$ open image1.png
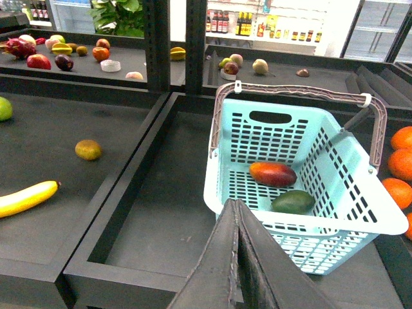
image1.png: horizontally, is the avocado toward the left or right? Right.
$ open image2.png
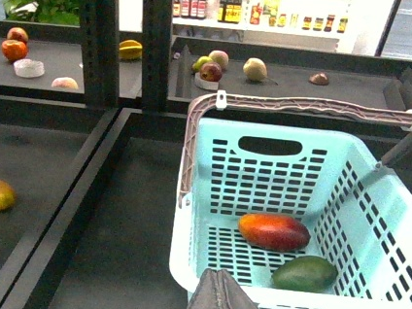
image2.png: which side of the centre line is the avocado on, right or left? Right.
